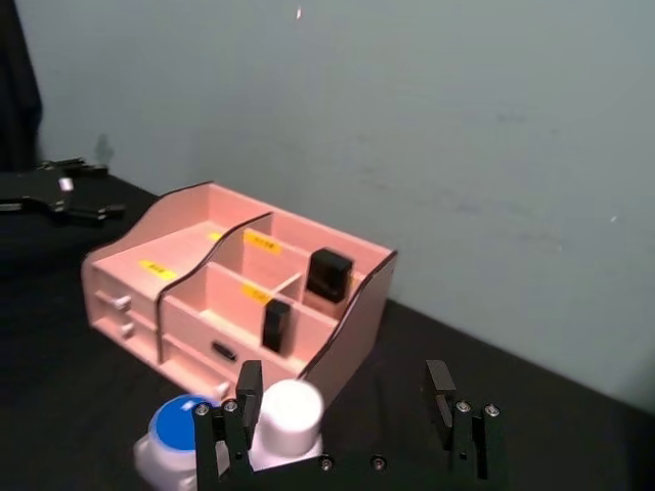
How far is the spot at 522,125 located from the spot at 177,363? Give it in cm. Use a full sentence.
A straight line from the spot at 522,125 to the spot at 177,363 would be 46.1 centimetres long.

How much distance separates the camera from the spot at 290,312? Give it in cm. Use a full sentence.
Measured from the camera, the spot at 290,312 is 34.7 centimetres away.

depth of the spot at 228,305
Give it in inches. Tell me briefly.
The depth of the spot at 228,305 is 16.7 inches.

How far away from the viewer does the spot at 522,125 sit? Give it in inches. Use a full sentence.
Along the camera's viewing axis, the spot at 522,125 is 18.0 inches out.

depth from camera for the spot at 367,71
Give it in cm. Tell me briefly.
The depth of the spot at 367,71 is 52.7 centimetres.

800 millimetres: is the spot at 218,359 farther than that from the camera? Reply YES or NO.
NO

